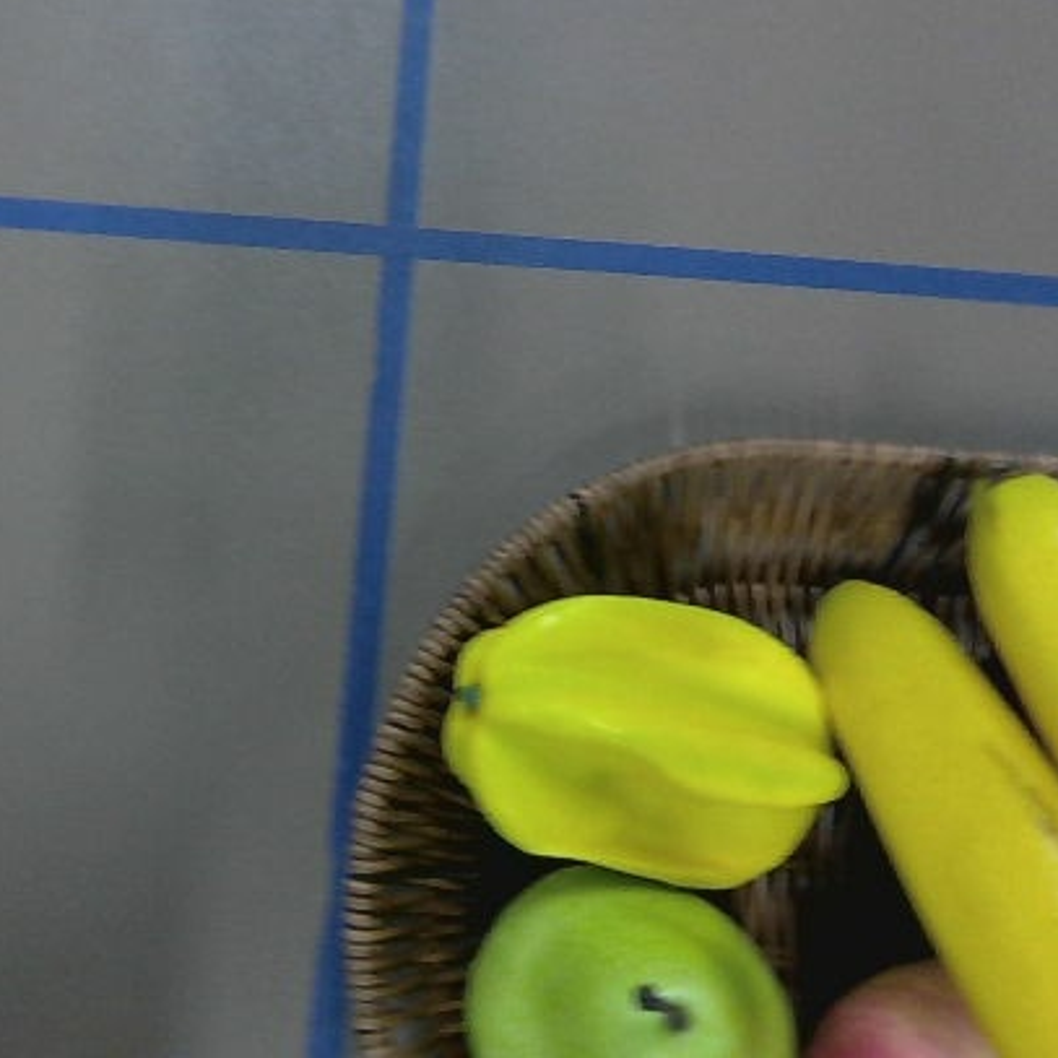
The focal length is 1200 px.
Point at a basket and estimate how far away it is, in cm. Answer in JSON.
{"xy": [739, 526], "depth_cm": 33.6}
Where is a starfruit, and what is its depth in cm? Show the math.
Position in the image: (635, 734)
Endpoints: (452, 694), (848, 780)
Size in the image = √((848 − 452)² + (780 − 694)²) = 405 px
Real size ≈ 9.5 cm
Distance from the camera = focal length × real size / size in the image = 1200 × 9.5 / 405 = 28.1 cm
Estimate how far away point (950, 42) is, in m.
0.399
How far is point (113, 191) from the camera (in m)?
0.371
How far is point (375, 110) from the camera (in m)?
0.382
